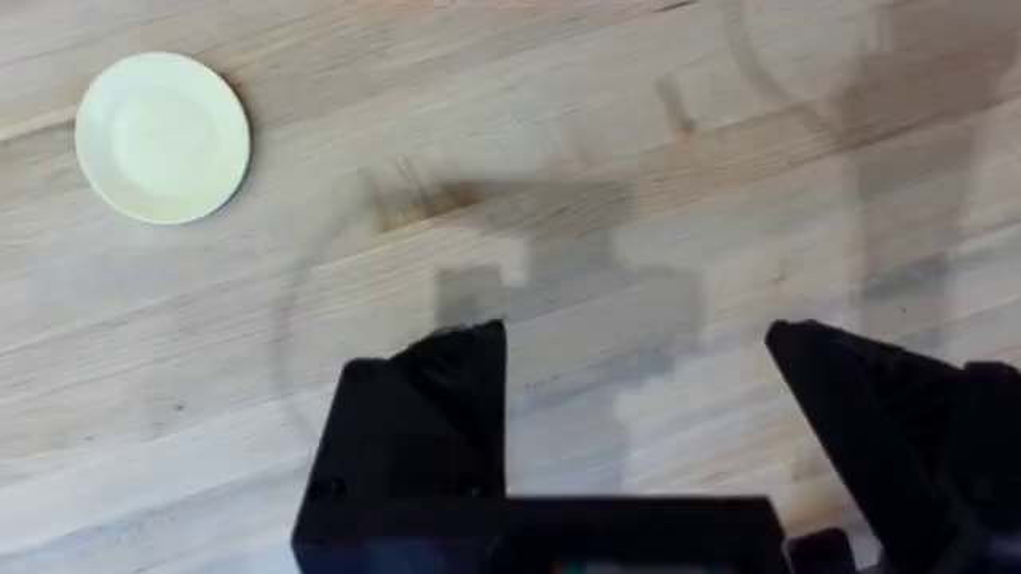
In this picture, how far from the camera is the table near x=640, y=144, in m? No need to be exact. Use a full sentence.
From where the picture was taken, the table near x=640, y=144 is about 0.42 metres away.
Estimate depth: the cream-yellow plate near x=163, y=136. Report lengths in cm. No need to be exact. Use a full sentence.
The cream-yellow plate near x=163, y=136 lies at roughly 40 centimetres from the camera.
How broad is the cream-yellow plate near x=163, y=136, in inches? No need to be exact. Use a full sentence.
The cream-yellow plate near x=163, y=136 has a width of 5 inches.
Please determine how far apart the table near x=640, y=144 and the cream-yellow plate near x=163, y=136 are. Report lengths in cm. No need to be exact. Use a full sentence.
Going straight from the table near x=640, y=144 to the cream-yellow plate near x=163, y=136 covers 33 centimetres.
